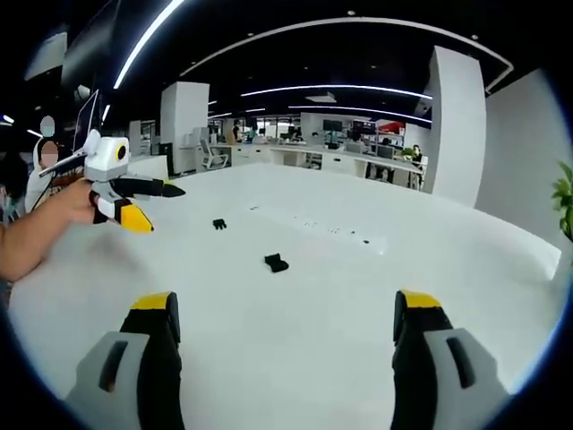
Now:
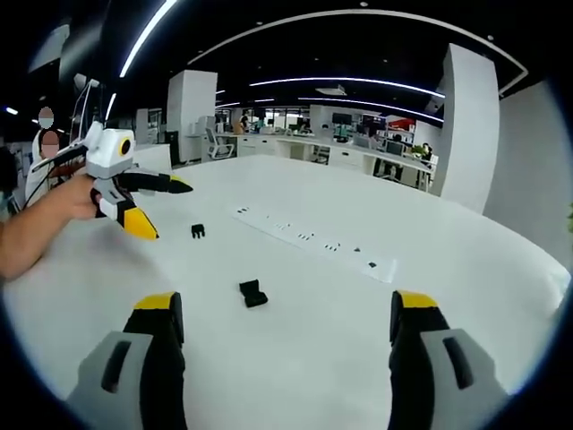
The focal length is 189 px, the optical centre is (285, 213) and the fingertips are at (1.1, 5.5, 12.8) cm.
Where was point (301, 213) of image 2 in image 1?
[304, 209]
